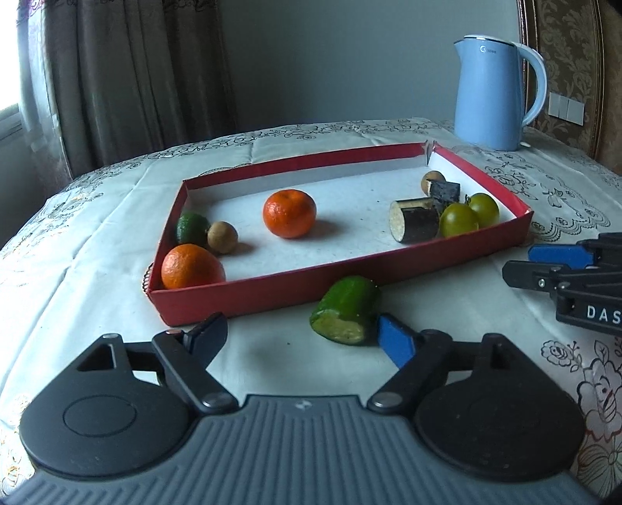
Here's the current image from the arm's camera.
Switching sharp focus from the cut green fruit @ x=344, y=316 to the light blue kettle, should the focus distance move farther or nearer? Farther
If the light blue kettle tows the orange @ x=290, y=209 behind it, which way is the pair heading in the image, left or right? Right
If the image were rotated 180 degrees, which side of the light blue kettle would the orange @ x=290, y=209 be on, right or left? Right
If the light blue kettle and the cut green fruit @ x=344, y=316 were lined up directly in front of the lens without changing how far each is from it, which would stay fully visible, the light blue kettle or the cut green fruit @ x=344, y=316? The cut green fruit
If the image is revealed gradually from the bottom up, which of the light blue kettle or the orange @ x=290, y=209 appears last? The light blue kettle
